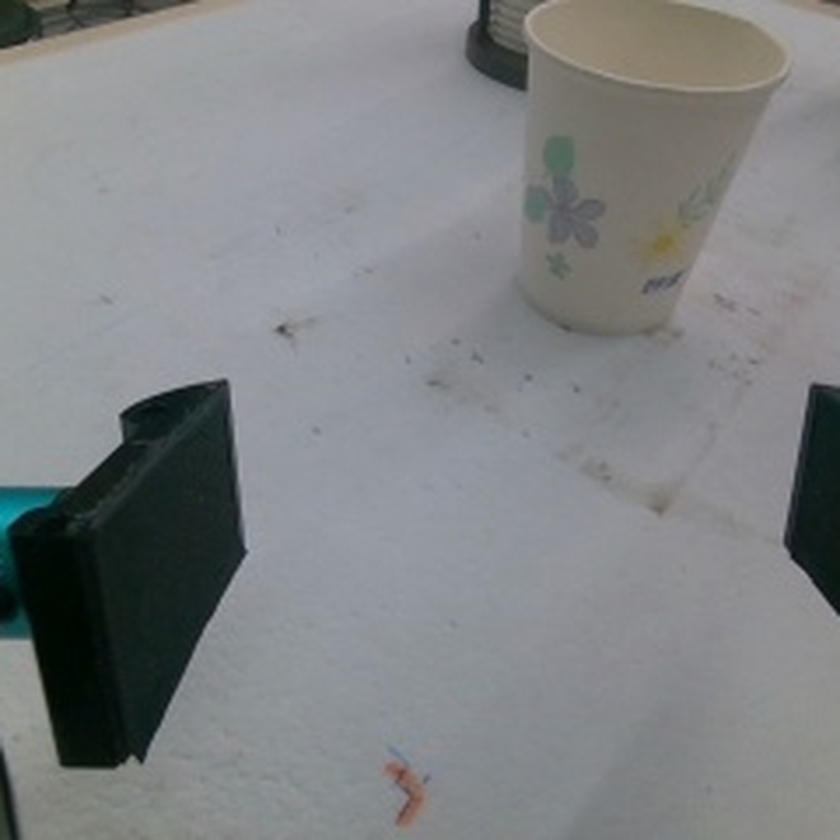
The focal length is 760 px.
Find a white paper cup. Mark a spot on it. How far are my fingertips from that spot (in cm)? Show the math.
Where the fingertips would meet: at (513, 470), depth ≈ 11.4 cm
White paper cup: at (635, 124), depth ≈ 18.5 cm
Forward = object depth − fingertip depth = 18.5 − 11.4 = 7.1 cm
Right of the fingertips ≈ 3.6 cm
Down from the fingertips ≈ -8.0 cm
Distance = √(forward² + right² + down²) = √(7.1² + 3.6² + (-8.0)²) = 11.3 cm
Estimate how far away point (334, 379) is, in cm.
21.5
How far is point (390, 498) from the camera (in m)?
0.186
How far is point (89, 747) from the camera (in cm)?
7.4
